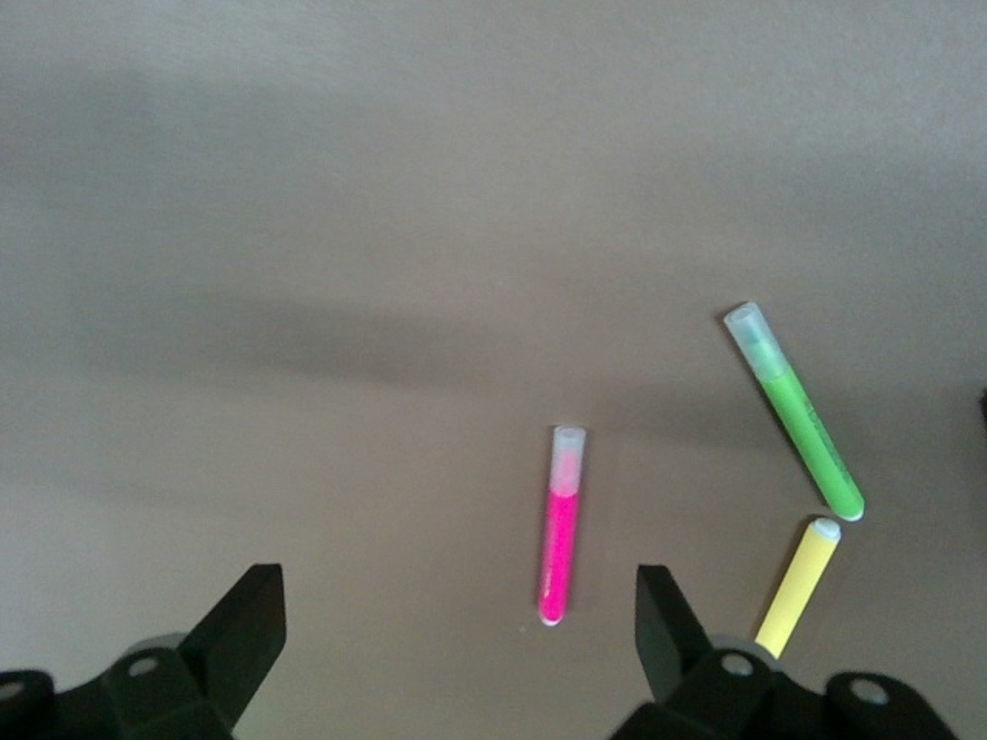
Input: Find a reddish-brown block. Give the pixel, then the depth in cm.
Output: Not in this picture.
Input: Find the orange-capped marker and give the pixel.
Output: No orange-capped marker in view.
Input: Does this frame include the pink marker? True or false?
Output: True.
